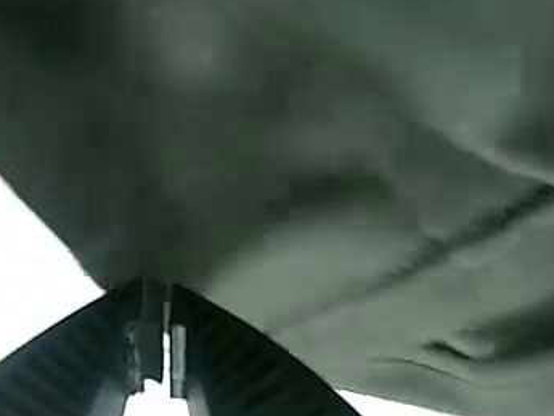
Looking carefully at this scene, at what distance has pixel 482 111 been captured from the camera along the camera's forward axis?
0.138m

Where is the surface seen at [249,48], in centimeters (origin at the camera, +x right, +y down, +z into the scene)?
(-0.5, -3.0, 13.8)

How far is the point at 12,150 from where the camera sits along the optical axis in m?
0.156

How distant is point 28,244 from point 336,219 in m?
0.076

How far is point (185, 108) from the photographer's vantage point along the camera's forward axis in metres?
0.146

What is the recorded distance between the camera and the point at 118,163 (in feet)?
0.510

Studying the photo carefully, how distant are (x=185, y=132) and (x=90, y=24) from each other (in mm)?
29

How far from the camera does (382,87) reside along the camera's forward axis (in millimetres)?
140

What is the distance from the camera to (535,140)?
141 mm

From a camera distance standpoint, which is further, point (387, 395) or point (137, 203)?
point (387, 395)

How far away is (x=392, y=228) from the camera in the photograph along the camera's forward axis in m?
0.157

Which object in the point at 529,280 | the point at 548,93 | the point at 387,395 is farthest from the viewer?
the point at 387,395

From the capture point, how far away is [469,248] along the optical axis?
0.157 m

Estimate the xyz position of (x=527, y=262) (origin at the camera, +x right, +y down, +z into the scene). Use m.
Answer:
(0.052, 0.011, 0.158)

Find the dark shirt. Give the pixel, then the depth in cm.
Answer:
[315,55], 13.7 cm

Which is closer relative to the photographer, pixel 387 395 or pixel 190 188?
pixel 190 188

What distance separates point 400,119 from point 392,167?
0.037 ft

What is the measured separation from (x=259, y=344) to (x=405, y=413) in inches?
3.67
